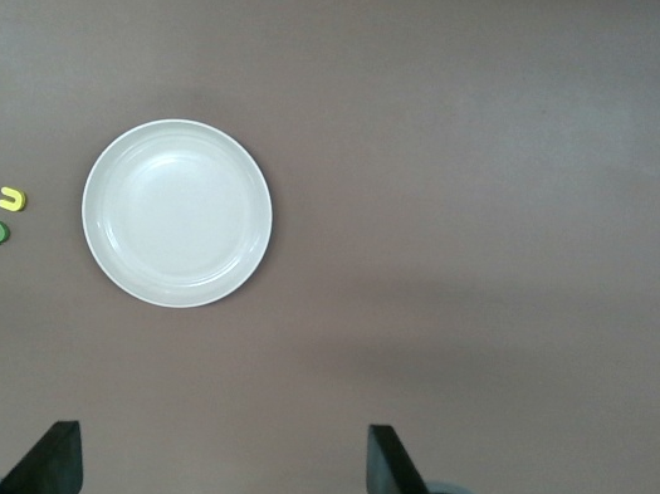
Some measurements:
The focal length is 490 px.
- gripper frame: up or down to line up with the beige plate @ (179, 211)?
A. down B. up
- B. up
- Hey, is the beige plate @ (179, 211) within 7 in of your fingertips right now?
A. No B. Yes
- A. No
